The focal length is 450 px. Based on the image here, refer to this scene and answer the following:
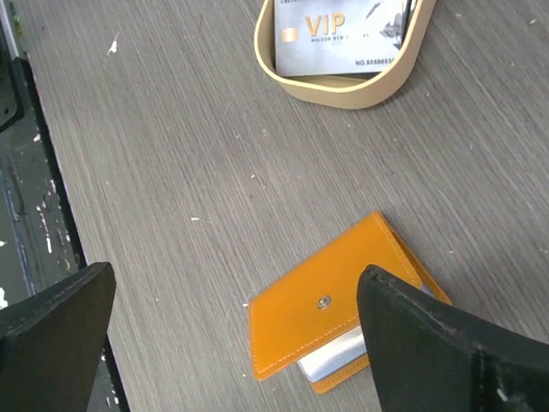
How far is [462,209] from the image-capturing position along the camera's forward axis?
282 mm

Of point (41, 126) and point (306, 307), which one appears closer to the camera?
point (306, 307)

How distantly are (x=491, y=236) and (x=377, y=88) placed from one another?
111 millimetres

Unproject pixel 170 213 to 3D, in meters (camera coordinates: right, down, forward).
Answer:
(-0.085, 0.007, 0.361)

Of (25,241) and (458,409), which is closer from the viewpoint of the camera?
(458,409)

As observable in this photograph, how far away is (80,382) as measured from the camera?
0.115 metres

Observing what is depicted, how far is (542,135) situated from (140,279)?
297 mm

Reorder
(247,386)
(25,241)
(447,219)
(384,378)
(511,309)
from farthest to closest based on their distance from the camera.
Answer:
(25,241)
(247,386)
(447,219)
(511,309)
(384,378)

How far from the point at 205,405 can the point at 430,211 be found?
8.23 inches

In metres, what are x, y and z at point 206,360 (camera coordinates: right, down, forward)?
(-0.051, 0.115, 0.329)

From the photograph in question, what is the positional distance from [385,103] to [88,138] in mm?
264

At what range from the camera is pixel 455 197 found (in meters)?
0.284

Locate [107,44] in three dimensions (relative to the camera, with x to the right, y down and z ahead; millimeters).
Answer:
(-158, -152, 416)

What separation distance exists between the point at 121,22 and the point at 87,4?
53 millimetres

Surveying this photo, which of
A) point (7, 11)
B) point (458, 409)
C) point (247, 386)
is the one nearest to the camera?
point (458, 409)

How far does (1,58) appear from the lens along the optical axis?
456 millimetres

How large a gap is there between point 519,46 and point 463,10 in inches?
1.67

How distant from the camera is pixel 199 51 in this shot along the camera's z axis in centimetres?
37.5

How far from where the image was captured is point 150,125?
38.2 centimetres

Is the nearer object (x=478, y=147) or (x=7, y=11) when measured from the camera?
(x=478, y=147)

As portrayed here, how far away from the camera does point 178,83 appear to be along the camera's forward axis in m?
0.378

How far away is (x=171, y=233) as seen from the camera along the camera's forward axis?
14.07 inches

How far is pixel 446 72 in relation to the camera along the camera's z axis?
0.299 meters
